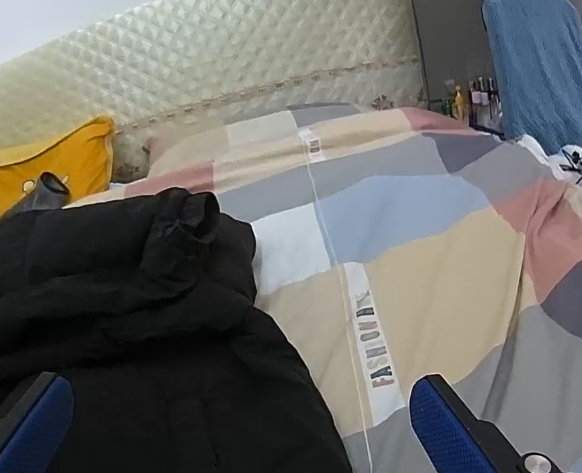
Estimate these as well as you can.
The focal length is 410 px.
Operator: For my depth test, please say which of point (x=438, y=83) and point (x=414, y=238) is the farther object.
Robot: Between point (x=438, y=83) and point (x=414, y=238), the object deeper in the scene is point (x=438, y=83).
Operator: Now determine: point (x=250, y=112) or point (x=251, y=249), which is farther from the camera?
Robot: When point (x=250, y=112) and point (x=251, y=249) are compared by camera distance, the farther is point (x=250, y=112).
Operator: What is the depth value of the checked bedspread @ (x=471, y=281), in millimetres?
Robot: The depth of the checked bedspread @ (x=471, y=281) is 404 mm.
Operator: Find the black coat and give the pixel.
Robot: (x=122, y=347)
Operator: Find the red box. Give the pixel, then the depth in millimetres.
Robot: There isn't a red box in this view.
